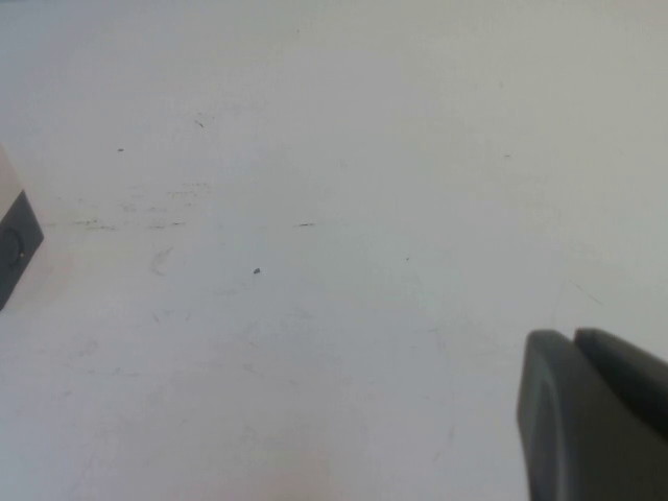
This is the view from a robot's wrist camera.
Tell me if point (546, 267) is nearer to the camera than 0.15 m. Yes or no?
no
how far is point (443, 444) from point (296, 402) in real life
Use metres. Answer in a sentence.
Measured in 3D, the distance from point (296, 402) to point (443, 444) is 0.07 m.
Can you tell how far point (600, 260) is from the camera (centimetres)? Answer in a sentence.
From the lens, point (600, 260) is about 33 cm away.
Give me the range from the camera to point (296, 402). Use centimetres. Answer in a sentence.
The z-distance from the camera to point (296, 402) is 28 cm.
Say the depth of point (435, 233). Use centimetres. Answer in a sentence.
Seen from the camera, point (435, 233) lies at a depth of 36 cm.
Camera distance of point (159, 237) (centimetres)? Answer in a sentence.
Point (159, 237) sits 38 cm from the camera.
